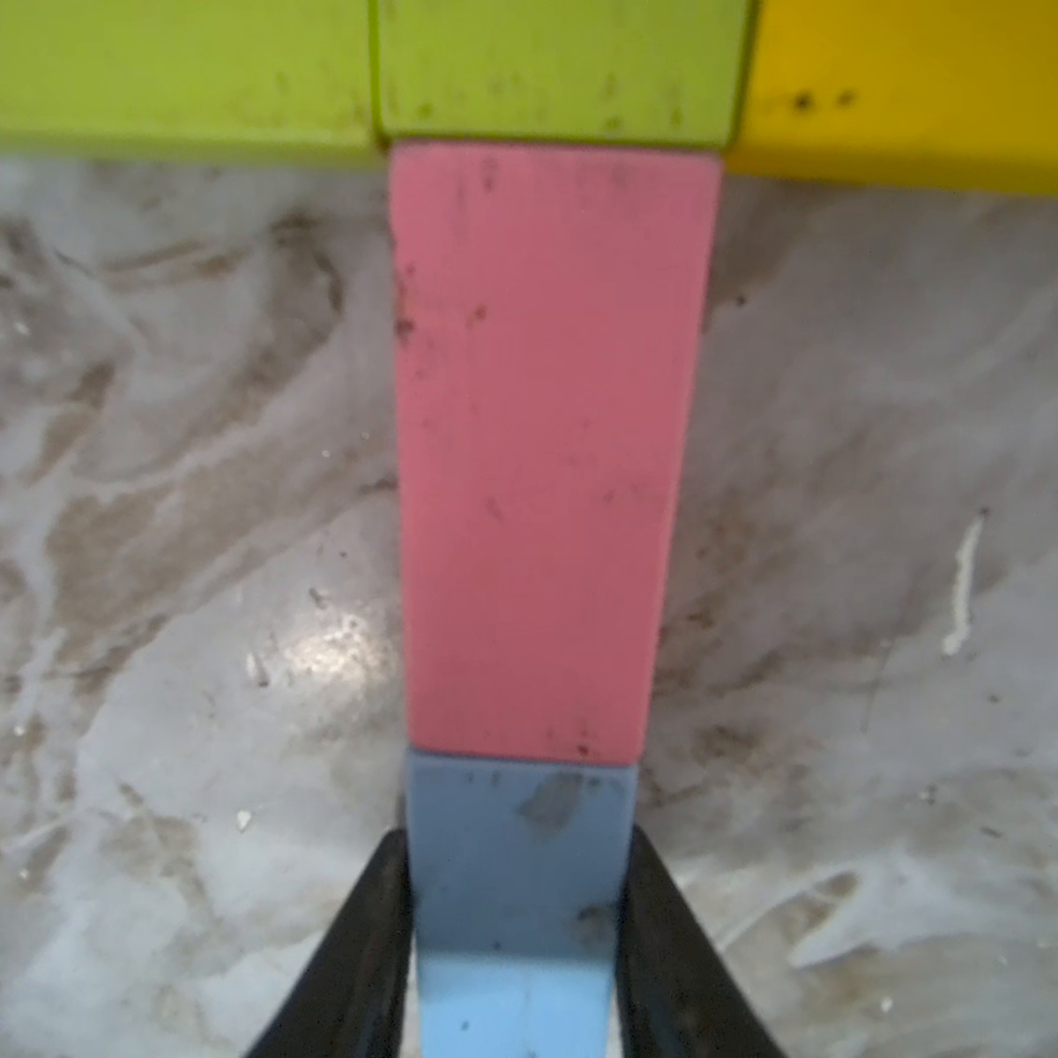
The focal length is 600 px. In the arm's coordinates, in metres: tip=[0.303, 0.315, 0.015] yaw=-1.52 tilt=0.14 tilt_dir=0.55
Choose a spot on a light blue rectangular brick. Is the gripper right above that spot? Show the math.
Light blue rectangular brick: at (519, 924)
Where the gripper would land: (518, 862)
Error right in the picture ≈ 0.001 m
Error up in the picture ≈ 0.005 m (measured parallel to the ground, though from here the point appears below the landing spot)
Picture right, in the arm's axes = (cos(yaw), sin(yaw)) = (cos(-1.52), sin(-1.52)) = (0.051, -0.999)
Picture up, in the arm's axes = (-sin(yaw), cos(yaw)) = (0.999, 0.051)
Move = error right * picture right + error up * picture up = 0.001 * (0.051, -0.999) + 0.005 * (0.999, 0.051) = (0.005, -0.001) m
Goal = tip + move = (0.303, 0.315) + (0.005, -0.001) = (0.308, 0.314) m
Length of the move = sqrt(0.005^2 + (-0.001)^2) = 0.005 m
Lined up (within 0.02 m)? 0.005 < 0.02, so yes
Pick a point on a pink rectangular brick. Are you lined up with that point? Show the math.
Pink rectangular brick: at (541, 459)
Where the gripper would land: (518, 862)
Error right in the picture ≈ 0.003 m
Error up in the picture ≈ 0.066 m
Picture right, in the arm's axes = (cos(yaw), sin(yaw)) = (cos(-1.52), sin(-1.52)) = (0.051, -0.999)
Picture up, in the arm's axes = (-sin(yaw), cos(yaw)) = (0.999, 0.051)
Move = error right * picture right + error up * picture up = 0.003 * (0.051, -0.999) + 0.066 * (0.999, 0.051) = (0.066, 0.000) m
Goal = tip + move = (0.303, 0.315) + (0.066, 0.000) = (0.369, 0.315) m
Length of the move = sqrt(0.066^2 + 0.000^2) = 0.066 m
Lined up (within 0.02 m)? 0.066 >= 0.02, so no
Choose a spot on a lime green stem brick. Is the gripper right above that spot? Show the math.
Lime green stem brick: at (561, 73)
Where the gripper would land: (518, 862)
Error right in the picture ≈ 0.004 m
Error up in the picture ≈ 0.096 m
Picture right, in the arm's axes = (cos(yaw), sin(yaw)) = (cos(-1.52), sin(-1.52)) = (0.051, -0.999)
Picture up, in the arm's axes = (-sin(yaw), cos(yaw)) = (0.999, 0.051)
Move = error right * picture right + error up * picture up = 0.004 * (0.051, -0.999) + 0.096 * (0.999, 0.051) = (0.096, 0.001) m
Goal = tip + move = (0.303, 0.315) + (0.096, 0.001) = (0.399, 0.316) m
Length of the move = sqrt(0.096^2 + 0.001^2) = 0.096 m
Lined up (within 0.02 m)? 0.096 >= 0.02, so no
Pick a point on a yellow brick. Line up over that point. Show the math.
Yellow brick: at (1054, 91)
Where the gripper would land: (518, 862)
Error right in the picture ≈ 0.044 m
Error up in the picture ≈ 0.095 m
Picture right, in the arm's axes = (cos(yaw), sin(yaw)) = (cos(-1.52), sin(-1.52)) = (0.051, -0.999)
Picture up, in the arm's axes = (-sin(yaw), cos(yaw)) = (0.999, 0.051)
Move = error right * picture right + error up * picture up = 0.044 * (0.051, -0.999) + 0.095 * (0.999, 0.051) = (0.097, -0.039) m
Goal = tip + move = (0.303, 0.315) + (0.097, -0.039) = (0.400, 0.276) m
Length of the move = sqrt(0.097^2 + (-0.039)^2) = 0.105 m
Lined up before the move (within 0.02 m)? 0.105 >= 0.02, so no
